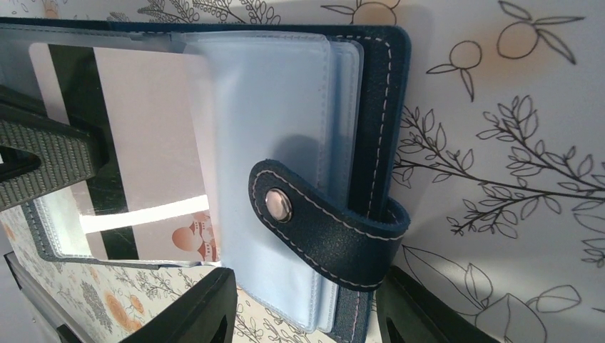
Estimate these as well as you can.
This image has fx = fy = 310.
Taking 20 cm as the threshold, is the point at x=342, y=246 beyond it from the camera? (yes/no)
no
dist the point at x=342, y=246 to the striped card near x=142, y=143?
Straight line: 7.5 cm.
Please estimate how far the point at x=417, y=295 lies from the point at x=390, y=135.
About 3.8 cm apart.
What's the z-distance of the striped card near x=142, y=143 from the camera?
Looks like 10.3 cm.
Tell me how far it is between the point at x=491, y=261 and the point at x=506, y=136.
Somewhere around 3.2 cm.
